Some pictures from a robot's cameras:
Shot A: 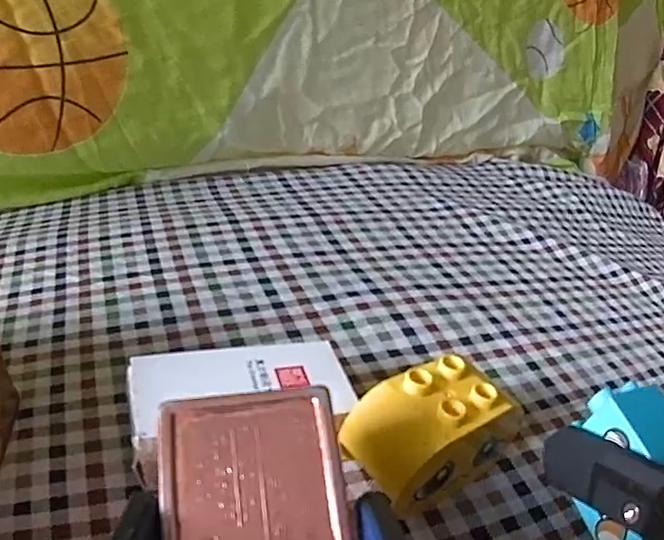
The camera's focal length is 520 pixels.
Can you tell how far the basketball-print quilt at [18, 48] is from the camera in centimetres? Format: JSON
{"answer_cm": 26.2}
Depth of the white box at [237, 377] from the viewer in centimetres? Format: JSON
{"answer_cm": 17.2}
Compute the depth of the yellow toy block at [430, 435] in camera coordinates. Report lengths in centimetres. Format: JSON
{"answer_cm": 14.5}
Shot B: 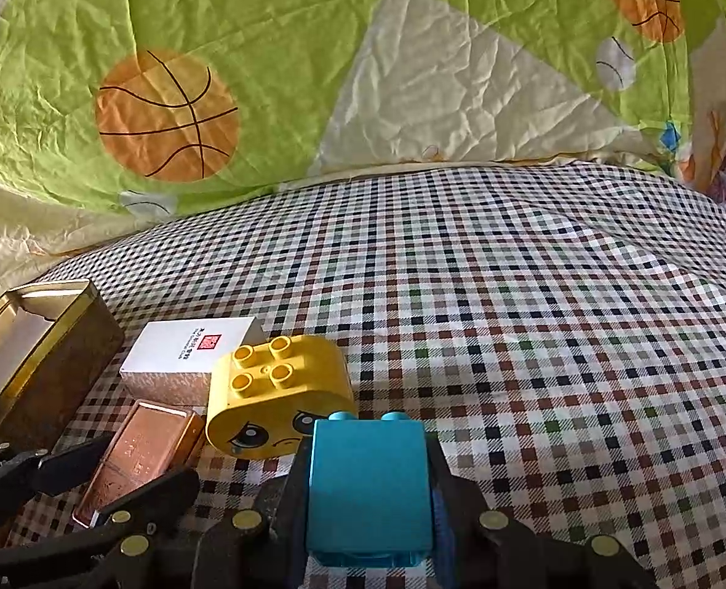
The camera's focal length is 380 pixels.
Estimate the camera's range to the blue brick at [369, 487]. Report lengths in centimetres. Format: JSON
{"answer_cm": 8.5}
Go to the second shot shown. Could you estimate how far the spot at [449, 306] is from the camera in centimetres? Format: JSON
{"answer_cm": 21.0}
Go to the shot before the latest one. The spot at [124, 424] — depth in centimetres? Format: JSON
{"answer_cm": 17.7}
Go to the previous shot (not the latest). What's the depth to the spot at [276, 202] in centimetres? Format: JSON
{"answer_cm": 36.9}
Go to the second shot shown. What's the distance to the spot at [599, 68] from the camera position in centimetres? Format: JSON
{"answer_cm": 30.0}
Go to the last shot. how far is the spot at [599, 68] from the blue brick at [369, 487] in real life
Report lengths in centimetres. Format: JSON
{"answer_cm": 45.3}
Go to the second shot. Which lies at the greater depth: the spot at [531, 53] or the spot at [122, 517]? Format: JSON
{"answer": "spot at [531, 53]"}
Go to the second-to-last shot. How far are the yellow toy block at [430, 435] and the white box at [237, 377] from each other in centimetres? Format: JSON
{"answer_cm": 6.8}
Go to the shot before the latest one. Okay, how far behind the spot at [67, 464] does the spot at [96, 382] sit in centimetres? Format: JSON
{"answer_cm": 3.9}
